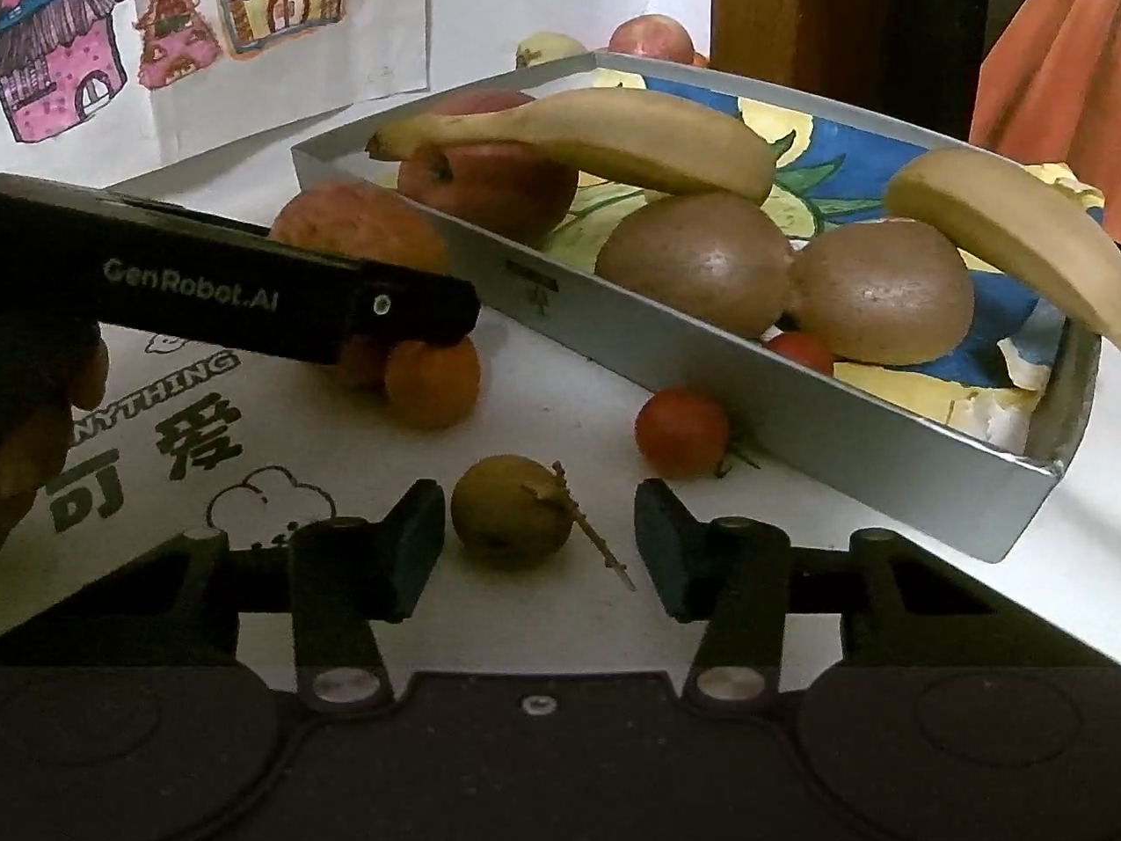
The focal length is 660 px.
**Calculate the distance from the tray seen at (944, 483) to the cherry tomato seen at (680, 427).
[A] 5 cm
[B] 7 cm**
B

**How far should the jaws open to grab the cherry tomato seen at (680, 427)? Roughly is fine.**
3 cm.

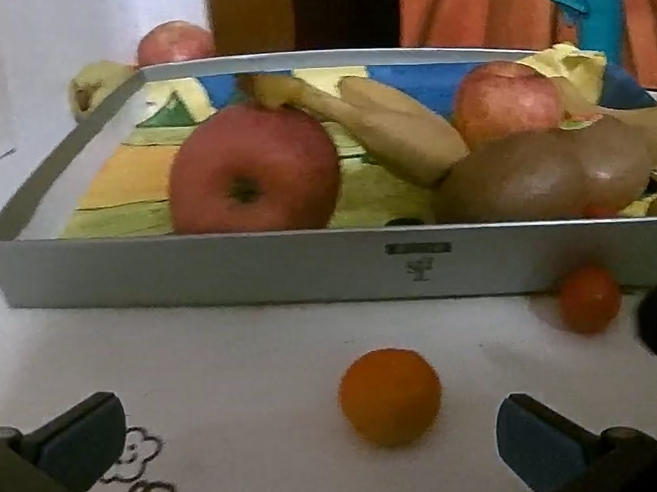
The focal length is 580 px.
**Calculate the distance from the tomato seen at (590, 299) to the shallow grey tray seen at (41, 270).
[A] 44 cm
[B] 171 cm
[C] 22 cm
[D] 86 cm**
C

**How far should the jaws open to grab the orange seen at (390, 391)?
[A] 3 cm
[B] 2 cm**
A

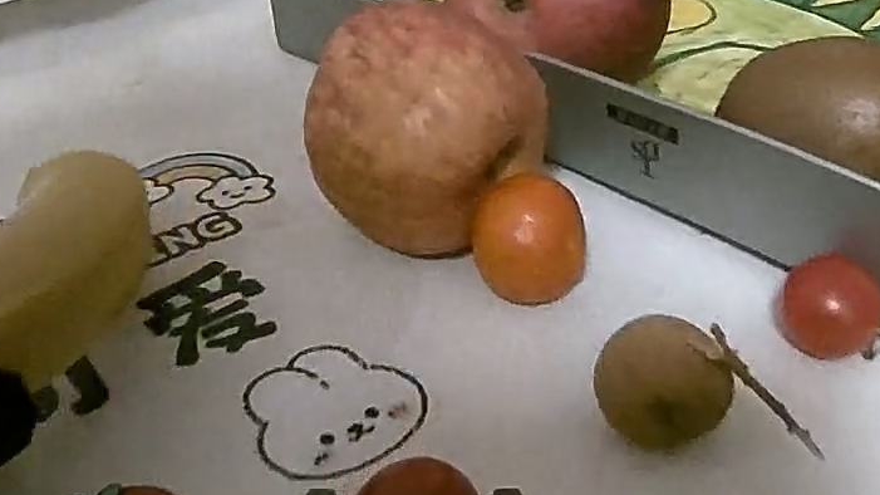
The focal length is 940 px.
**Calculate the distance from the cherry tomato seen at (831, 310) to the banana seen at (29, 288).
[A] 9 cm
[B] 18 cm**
B

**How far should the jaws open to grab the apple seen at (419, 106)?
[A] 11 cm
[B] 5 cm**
B

